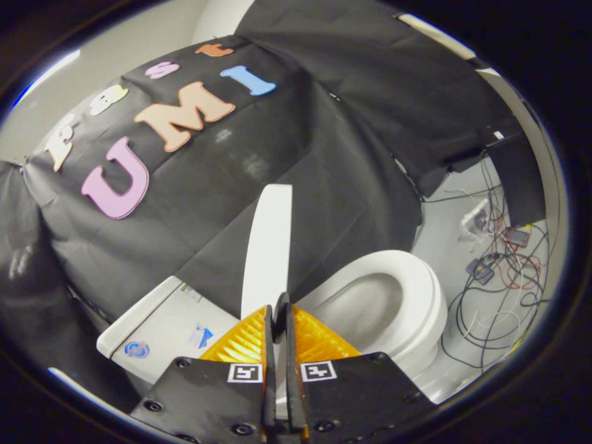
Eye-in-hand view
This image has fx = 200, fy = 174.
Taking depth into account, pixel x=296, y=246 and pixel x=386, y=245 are 0.44 m apart.
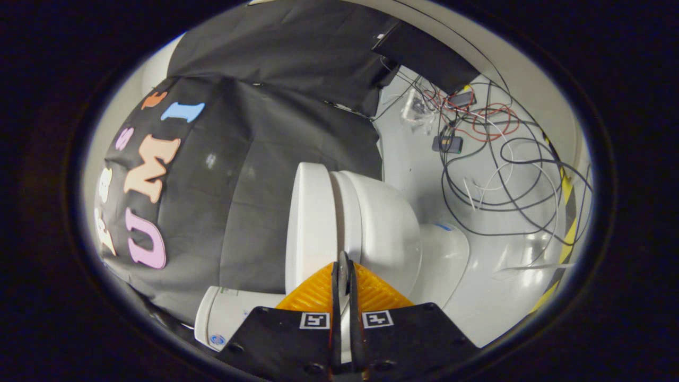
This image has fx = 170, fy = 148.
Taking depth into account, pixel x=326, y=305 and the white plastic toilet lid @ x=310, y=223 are 0.08 m apart.
